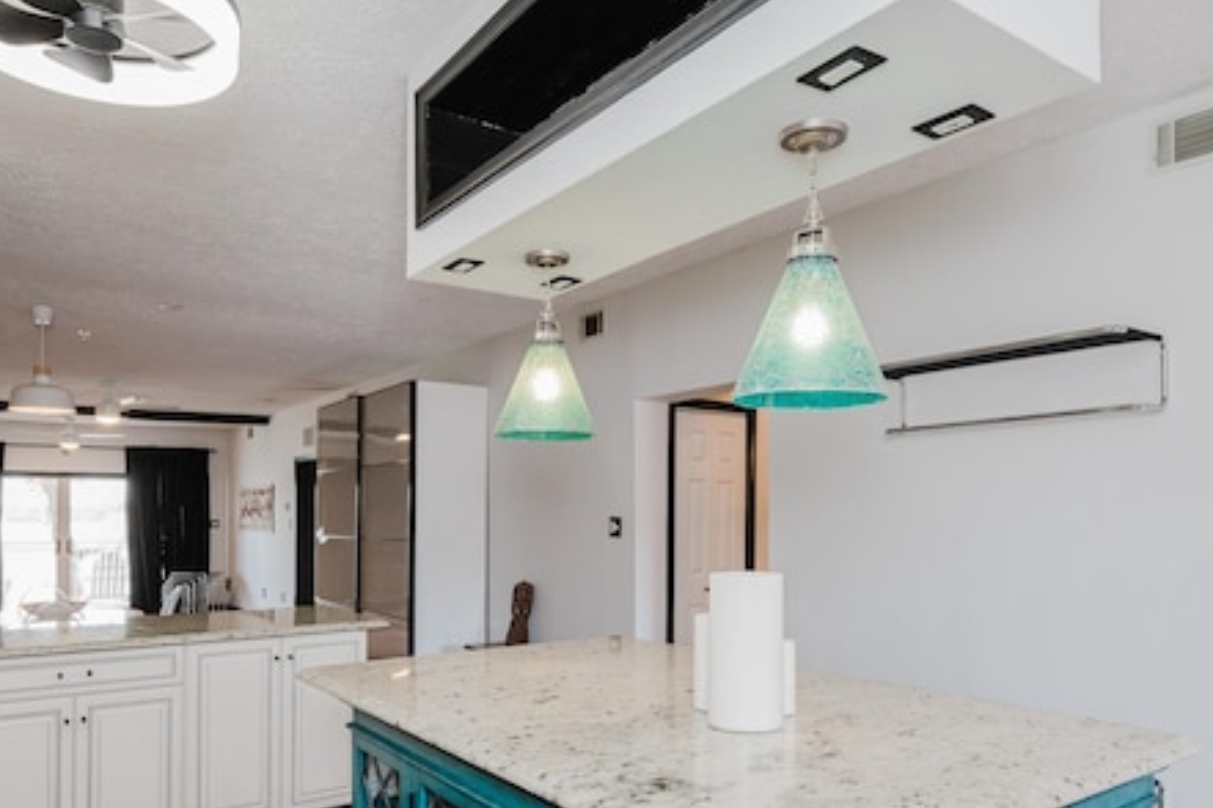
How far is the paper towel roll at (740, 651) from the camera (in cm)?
171.1
